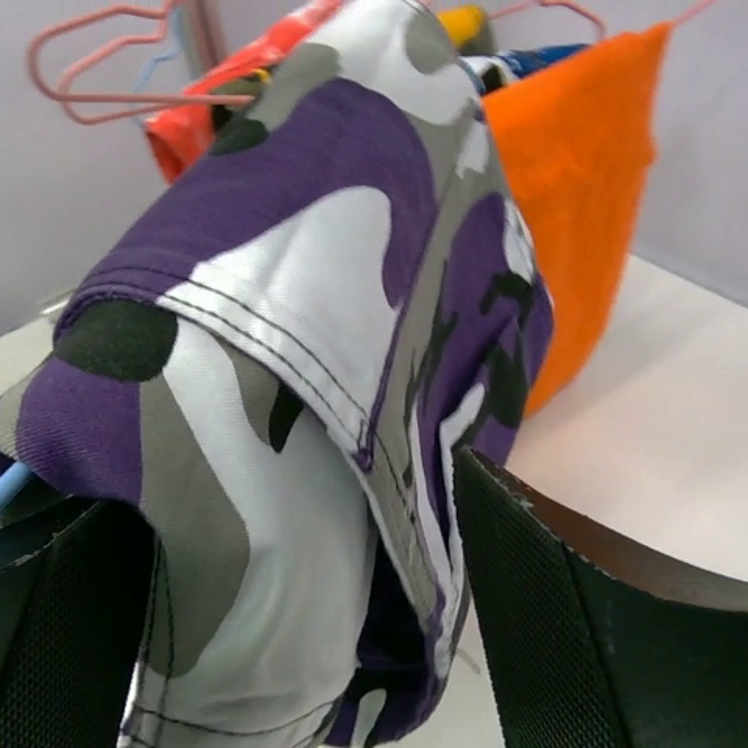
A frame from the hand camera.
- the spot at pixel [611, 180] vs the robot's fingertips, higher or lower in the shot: Higher.
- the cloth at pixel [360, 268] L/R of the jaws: Right.
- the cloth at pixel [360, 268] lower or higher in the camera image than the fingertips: Higher.
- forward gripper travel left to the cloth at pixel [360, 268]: 3.9 centimetres.
